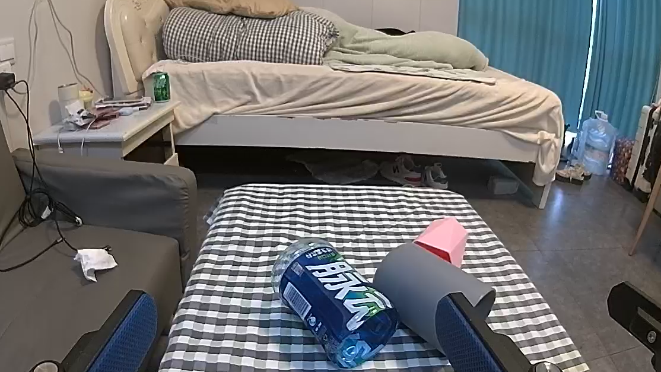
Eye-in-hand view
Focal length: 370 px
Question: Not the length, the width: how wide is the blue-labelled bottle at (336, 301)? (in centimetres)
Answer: Maybe 6.0 centimetres.

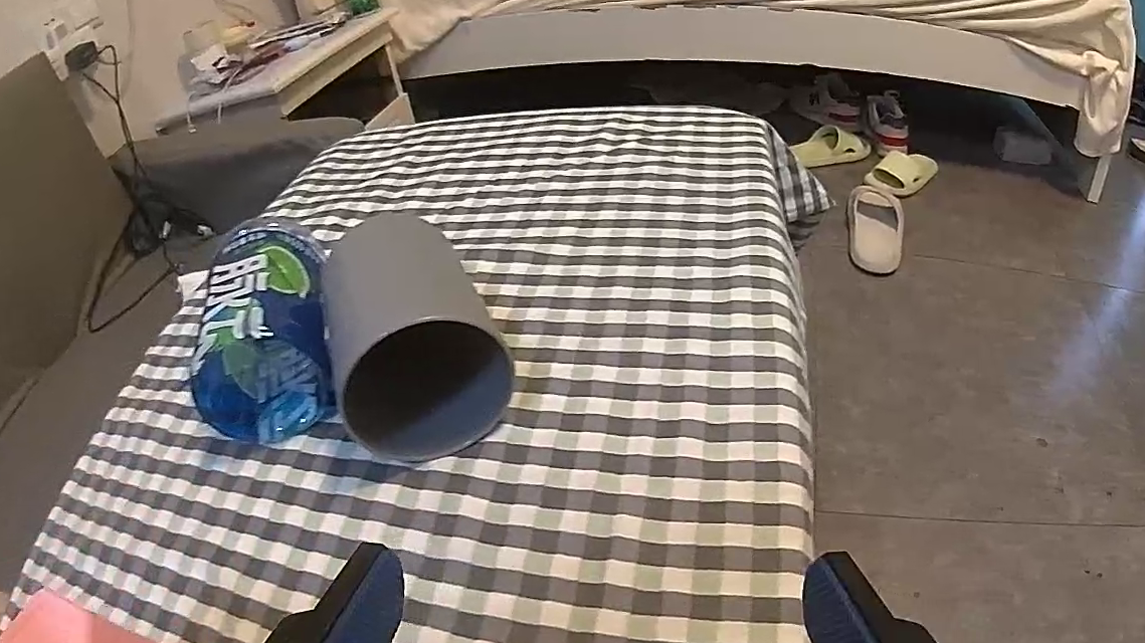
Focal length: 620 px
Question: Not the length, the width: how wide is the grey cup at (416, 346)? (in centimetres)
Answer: Maybe 6.4 centimetres.

